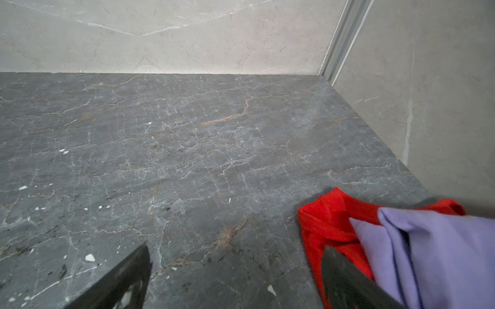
Query: The cloth seen at [327, 229] closer than 52 mm to the fingertips? Yes or no?
Result: no
